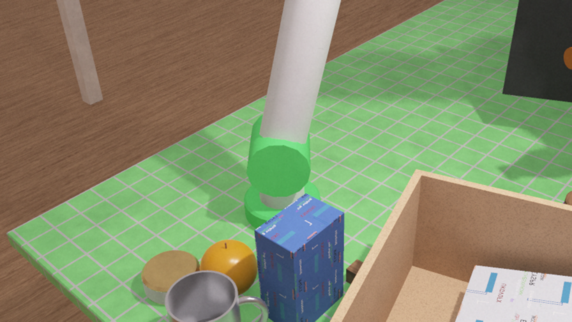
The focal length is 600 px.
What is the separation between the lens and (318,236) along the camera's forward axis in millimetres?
745

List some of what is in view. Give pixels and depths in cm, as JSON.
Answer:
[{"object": "box", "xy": [301, 260], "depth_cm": 73.4}, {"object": "can", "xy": [166, 273], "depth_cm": 86.3}]

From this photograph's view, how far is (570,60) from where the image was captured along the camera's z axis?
831 millimetres

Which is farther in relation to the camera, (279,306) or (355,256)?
(355,256)

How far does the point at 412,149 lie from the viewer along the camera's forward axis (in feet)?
3.83

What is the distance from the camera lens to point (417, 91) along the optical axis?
1.36 m

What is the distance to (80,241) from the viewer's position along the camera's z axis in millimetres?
982

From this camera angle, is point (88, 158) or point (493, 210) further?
point (88, 158)

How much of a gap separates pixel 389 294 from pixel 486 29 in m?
1.09

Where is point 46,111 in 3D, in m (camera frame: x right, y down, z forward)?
(-1.071, -0.222, 2.684)

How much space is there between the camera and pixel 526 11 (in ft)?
3.38

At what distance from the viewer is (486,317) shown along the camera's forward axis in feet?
2.39

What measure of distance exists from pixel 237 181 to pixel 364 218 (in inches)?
9.88

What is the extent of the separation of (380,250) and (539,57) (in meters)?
0.58

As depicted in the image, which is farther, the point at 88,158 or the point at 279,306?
the point at 88,158

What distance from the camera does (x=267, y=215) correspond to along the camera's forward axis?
961 mm

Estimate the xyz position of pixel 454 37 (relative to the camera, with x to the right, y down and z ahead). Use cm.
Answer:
(45.3, -33.1, 160.6)

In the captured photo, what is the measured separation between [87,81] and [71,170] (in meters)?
0.54
